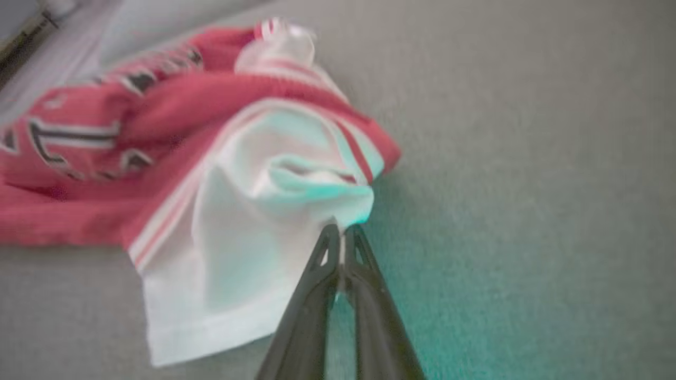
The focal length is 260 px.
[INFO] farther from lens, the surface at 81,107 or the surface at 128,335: the surface at 128,335
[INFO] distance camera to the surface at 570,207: 120 millimeters
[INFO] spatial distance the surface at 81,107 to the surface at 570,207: 228 millimeters
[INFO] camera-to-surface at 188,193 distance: 120 millimeters
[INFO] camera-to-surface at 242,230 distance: 111 millimeters
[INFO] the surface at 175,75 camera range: 131 millimeters
